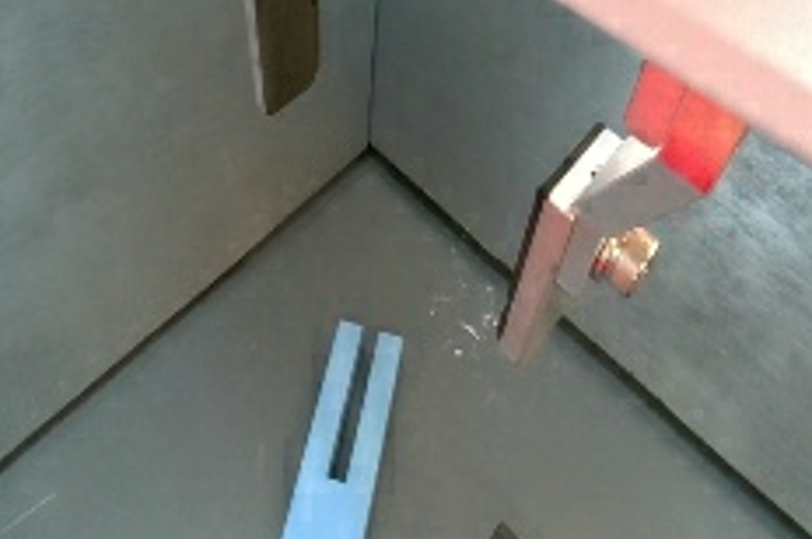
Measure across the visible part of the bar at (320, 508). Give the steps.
True size ≈ 4.0 cm
Opposite edges: (291, 501), (369, 521)
Size in the image = √((369 − 291)² + (521 − 501)²) = 81 px
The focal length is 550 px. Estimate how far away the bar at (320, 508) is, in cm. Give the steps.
Distance = focal length × true size ÷ size in the image = 550 × 4.0 ÷ 81 = 27.2 cm
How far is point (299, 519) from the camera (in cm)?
27.3
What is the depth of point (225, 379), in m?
0.328
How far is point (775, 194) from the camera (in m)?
0.287
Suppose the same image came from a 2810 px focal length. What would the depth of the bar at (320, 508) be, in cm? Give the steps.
Distance = focal length × true size ÷ size in the image = 2810 × 4.0 ÷ 81 = 138.8 cm
